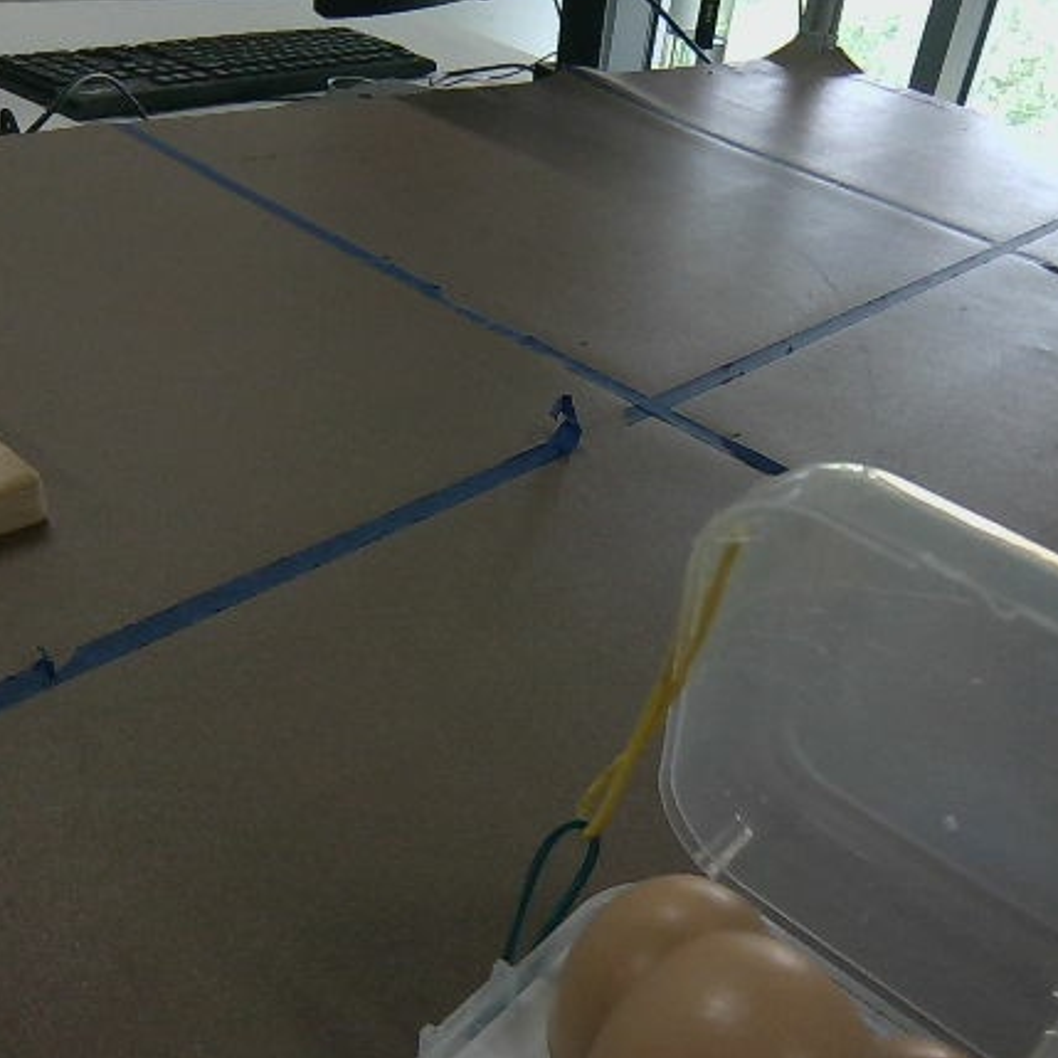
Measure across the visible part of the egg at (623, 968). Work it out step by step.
Real size ~ 3.9 cm
Opposite edges: (547, 1032), (722, 887)
Size in pixels = sqrt((722 - 547)**2 + (1032 - 887)**2) = 227 px
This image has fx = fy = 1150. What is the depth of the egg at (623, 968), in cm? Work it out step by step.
Depth = focal length * real size / size in pixels = 1150 * 3.9 / 227 = 19.8 cm
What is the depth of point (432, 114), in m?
0.802
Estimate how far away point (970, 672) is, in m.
0.190
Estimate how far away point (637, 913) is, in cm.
19.9
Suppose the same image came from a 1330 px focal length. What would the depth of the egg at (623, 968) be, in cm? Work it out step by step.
Depth = focal length * real size / size in pixels = 1330 * 3.9 / 227 = 22.9 cm
